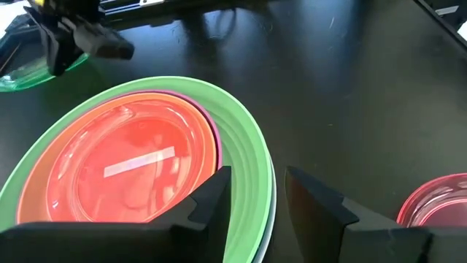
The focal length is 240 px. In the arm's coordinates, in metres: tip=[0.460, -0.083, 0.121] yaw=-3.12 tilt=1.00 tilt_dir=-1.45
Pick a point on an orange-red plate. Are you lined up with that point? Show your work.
Orange-red plate: at (124, 168)
Spot straight below the gripper: (267, 234)
Error right in the picture ≈ -0.146 m
Error up in the picture ≈ 0.070 m
Picture right, in the arm's axes = (cos(yaw), sin(yaw)) = (cos(-3.12), sin(-3.12)) = (-1.000, -0.022)
Picture up, in the arm's axes = (-sin(yaw), cos(yaw)) = (0.022, -1.000)
Move = error right × picture right + error up × picture up = -0.146 × (-1.000, -0.022) + 0.070 × (0.022, -1.000) = (0.148, -0.067) m
Target = tip + move = (0.460, -0.083) + (0.148, -0.067) = (0.608, -0.150) m
Length of the move = √(0.148² + (-0.067)²) = 0.162 m
Lined up (within 0.02 m)? 0.162 ≥ 0.02, so no
